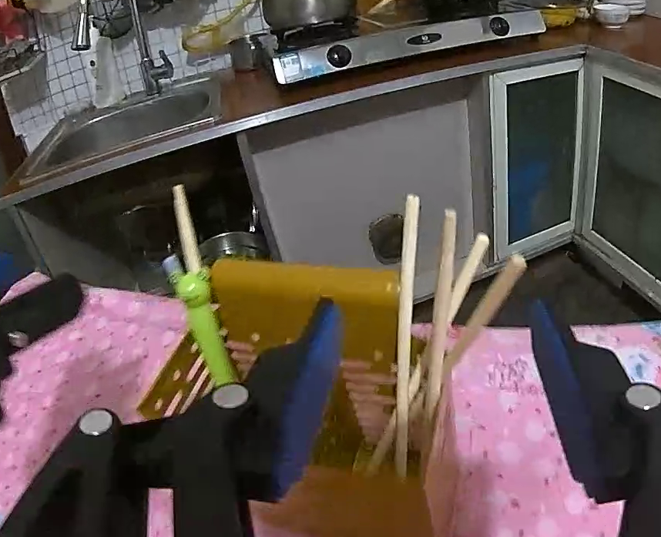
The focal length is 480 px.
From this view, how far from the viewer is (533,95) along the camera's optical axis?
1071 millimetres

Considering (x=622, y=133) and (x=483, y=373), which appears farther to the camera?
(x=622, y=133)

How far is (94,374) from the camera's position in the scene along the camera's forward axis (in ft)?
1.425

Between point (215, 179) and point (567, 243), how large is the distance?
3.703 feet

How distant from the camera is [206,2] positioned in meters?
1.251

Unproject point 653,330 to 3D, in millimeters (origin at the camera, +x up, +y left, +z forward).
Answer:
(-66, -270, 337)

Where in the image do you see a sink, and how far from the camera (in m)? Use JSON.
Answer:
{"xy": [139, 127], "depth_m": 1.047}

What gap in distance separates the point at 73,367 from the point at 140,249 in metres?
1.161

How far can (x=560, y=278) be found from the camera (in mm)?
1389

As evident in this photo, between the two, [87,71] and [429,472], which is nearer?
[429,472]

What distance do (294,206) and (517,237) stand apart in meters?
0.679

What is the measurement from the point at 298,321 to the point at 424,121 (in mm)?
974

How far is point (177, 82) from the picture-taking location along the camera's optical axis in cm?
131.9

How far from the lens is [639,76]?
2.856 ft

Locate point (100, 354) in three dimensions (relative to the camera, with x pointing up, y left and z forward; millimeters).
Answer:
(-98, 246, 458)

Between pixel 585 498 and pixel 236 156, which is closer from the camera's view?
pixel 585 498

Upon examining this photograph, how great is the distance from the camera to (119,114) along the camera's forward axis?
1174 millimetres

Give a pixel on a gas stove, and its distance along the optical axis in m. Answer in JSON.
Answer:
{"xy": [409, 41], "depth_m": 0.990}

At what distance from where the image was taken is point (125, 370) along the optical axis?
0.432 m
